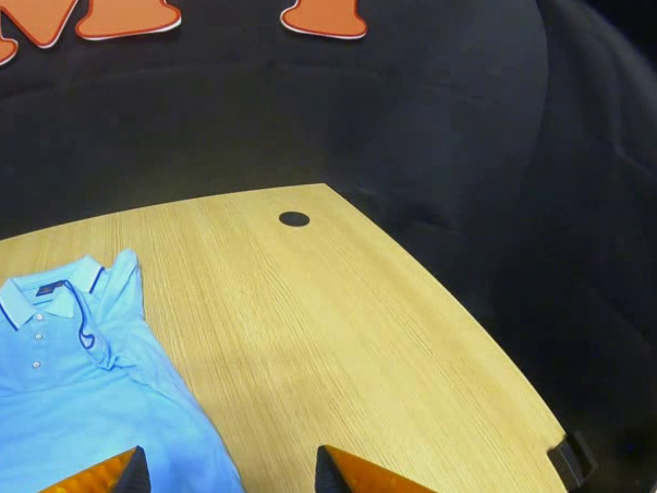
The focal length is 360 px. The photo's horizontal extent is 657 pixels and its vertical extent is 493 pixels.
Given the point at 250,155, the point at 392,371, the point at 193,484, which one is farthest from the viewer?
the point at 250,155

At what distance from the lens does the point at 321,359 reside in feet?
1.113

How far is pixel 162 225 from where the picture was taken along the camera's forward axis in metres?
0.525

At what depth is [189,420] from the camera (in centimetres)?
24.0

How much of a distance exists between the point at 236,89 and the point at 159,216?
0.922 ft

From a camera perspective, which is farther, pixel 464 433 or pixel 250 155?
pixel 250 155

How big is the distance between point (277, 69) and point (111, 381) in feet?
1.788

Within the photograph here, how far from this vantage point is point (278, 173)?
0.671 m

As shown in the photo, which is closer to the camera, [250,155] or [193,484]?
[193,484]

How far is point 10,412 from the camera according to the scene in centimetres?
18.3

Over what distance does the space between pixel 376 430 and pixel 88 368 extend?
288mm

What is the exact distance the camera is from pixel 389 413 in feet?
0.962

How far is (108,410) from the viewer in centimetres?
22.7

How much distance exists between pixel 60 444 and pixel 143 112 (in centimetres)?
50.9

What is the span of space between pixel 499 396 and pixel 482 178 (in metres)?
0.509

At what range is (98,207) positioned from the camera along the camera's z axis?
517 mm

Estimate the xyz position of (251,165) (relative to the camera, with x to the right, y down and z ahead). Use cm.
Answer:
(-13.5, -17.4, 62.8)

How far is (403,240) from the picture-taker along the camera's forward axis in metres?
0.802

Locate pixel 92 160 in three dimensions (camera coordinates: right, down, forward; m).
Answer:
(-0.359, -0.176, 0.453)

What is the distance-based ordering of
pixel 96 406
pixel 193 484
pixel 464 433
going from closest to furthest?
pixel 193 484 → pixel 96 406 → pixel 464 433

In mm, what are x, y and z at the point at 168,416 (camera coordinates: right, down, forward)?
(-130, 163, 240)

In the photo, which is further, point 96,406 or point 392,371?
point 392,371

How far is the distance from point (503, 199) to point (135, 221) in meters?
0.741
